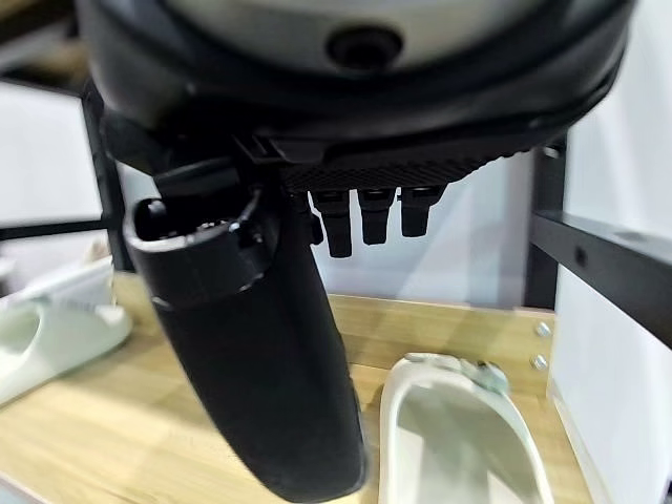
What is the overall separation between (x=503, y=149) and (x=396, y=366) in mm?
237

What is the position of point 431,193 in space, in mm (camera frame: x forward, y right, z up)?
(119, 36, 25)

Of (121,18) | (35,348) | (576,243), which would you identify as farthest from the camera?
(35,348)

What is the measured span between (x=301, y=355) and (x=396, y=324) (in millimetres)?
263

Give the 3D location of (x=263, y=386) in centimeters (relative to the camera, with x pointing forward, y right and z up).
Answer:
(6.8, -1.6, -2.7)

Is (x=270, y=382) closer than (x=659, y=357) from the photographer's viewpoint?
Yes

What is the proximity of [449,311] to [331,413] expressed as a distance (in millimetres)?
255

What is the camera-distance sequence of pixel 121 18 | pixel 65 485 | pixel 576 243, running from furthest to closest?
pixel 65 485, pixel 576 243, pixel 121 18

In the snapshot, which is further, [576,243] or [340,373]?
[576,243]

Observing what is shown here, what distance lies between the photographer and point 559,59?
0.043 metres

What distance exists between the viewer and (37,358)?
35.1cm

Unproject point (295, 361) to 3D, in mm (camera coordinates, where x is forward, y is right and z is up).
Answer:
(68, -9, -22)

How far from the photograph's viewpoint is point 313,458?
7.9cm

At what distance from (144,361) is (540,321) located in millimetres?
468

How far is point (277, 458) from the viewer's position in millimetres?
76

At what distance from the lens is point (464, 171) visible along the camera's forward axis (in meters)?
0.074

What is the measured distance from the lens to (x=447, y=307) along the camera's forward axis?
306 mm

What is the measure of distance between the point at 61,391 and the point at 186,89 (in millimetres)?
468

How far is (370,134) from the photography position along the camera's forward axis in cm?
5.4

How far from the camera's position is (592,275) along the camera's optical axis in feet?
0.370

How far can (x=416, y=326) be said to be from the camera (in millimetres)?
313

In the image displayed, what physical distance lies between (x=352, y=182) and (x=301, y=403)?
0.172ft

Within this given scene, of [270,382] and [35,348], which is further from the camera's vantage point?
[35,348]
